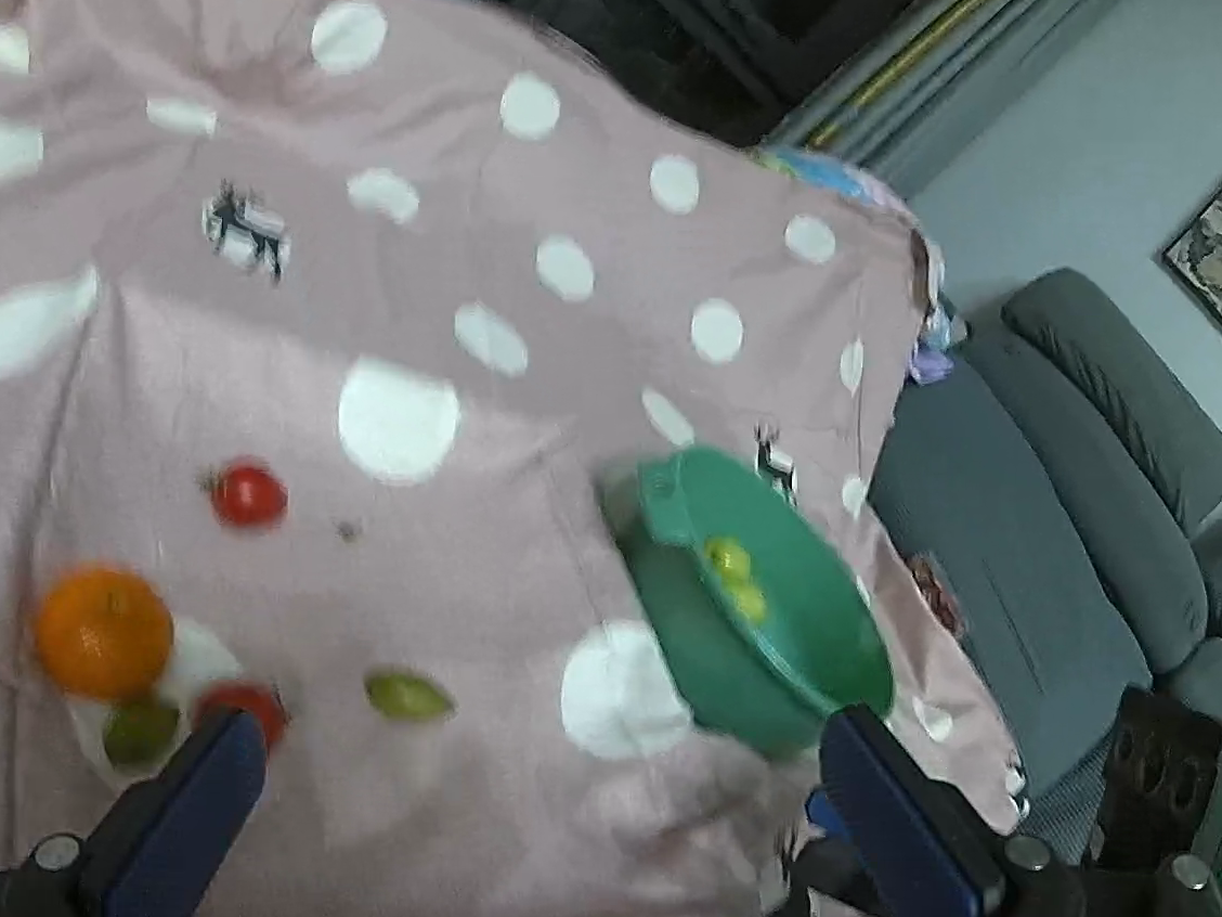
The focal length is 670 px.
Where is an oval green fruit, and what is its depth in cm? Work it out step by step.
Pixel: (408, 694)
Endpoints: (367, 696), (450, 696)
Span in pixels = 450 − 367 = 83 px
True span ≈ 3.1 cm
Depth = focal length × true span / span in pixels = 670 × 3.1 / 83 = 25.0 cm
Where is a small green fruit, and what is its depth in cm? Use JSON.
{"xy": [138, 730], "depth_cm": 16.1}
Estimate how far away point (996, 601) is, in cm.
75.9
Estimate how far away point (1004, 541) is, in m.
0.799
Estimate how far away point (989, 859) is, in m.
0.061
